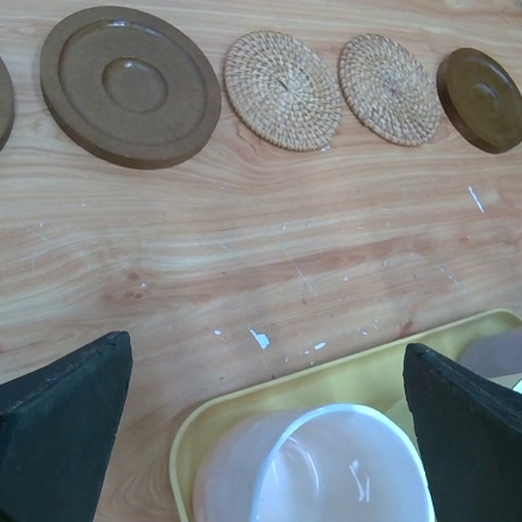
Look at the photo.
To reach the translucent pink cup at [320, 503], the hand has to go right.
